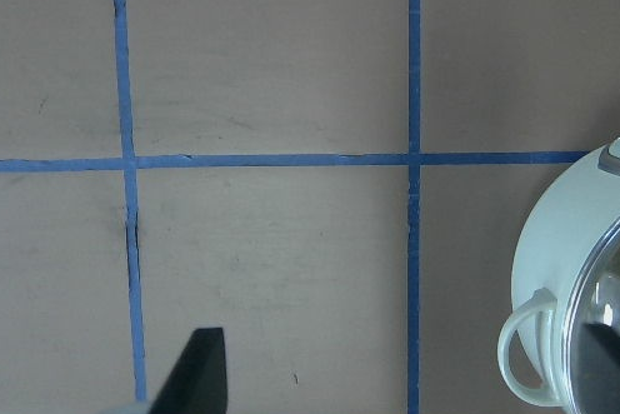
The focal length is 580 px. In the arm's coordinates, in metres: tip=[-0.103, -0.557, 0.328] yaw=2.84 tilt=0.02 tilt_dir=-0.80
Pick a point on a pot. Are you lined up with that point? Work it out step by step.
Pot: at (555, 243)
Spot straight below the gripper: (374, 161)
Offset right in the picture ≈ 0.124 m
Offset up in the picture ≈ -0.045 m
Picture right, in the arm's axes = (cos(yaw), sin(yaw)) = (cos(2.84), sin(2.84)) = (-0.955, 0.297)
Picture up, in the arm's axes = (-sin(yaw), cos(yaw)) = (-0.297, -0.955)
Move = offset right × picture right + offset up × picture up = 0.124 × (-0.955, 0.297) + (-0.045) × (-0.297, -0.955) = (-0.105, 0.080) m
Target = tip + move = (-0.103, -0.557) + (-0.105, 0.080) = (-0.208, -0.477) m
Distance to move = √((-0.105)² + 0.080²) = 0.132 m
Lined up (within 0.02 m)? 0.132 ≥ 0.02, so no
